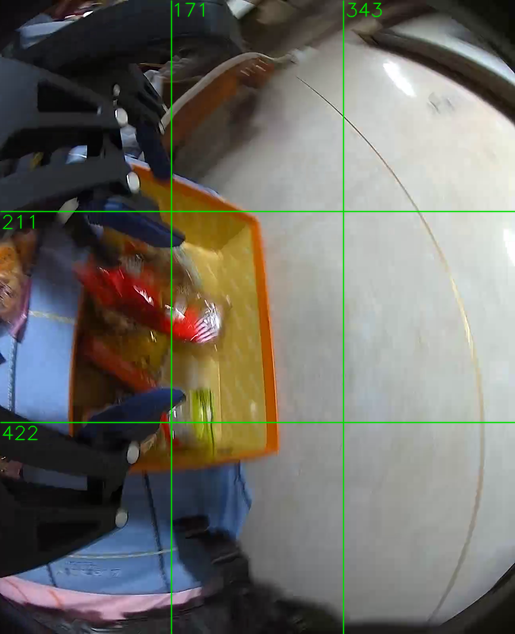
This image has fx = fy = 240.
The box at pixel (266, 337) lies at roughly thirty centimetres from the camera.
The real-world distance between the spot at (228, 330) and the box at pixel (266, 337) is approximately eight centimetres.
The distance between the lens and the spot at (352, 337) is twenty-one centimetres.
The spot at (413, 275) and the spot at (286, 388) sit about eighteen centimetres from each other.
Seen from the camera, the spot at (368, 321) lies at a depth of twenty-one centimetres.
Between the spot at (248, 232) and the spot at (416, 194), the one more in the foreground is the spot at (416, 194).
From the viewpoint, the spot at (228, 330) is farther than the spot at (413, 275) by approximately nineteen centimetres.
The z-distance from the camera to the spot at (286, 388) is twenty-seven centimetres.
